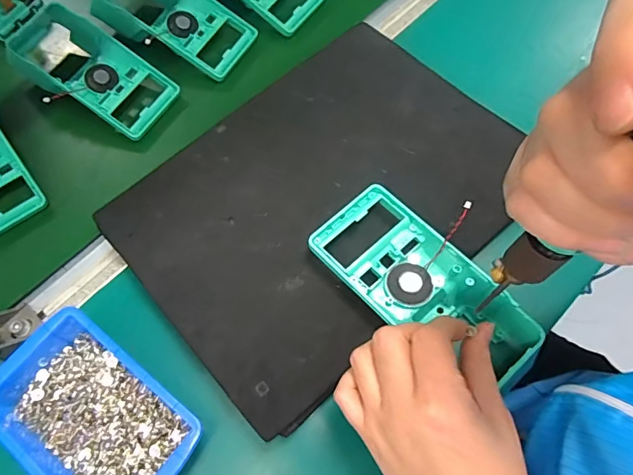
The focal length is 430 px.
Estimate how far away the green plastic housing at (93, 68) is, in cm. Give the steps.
Edge pixels: (23, 25), (157, 121)
Actual size ≈ 17.8 cm
Apparent size = √((157 - 23)² + (121 - 25)²) = 165 px
Depth = focal length · actual size / apparent size = 430 · 17.8 / 165 = 46.4 cm
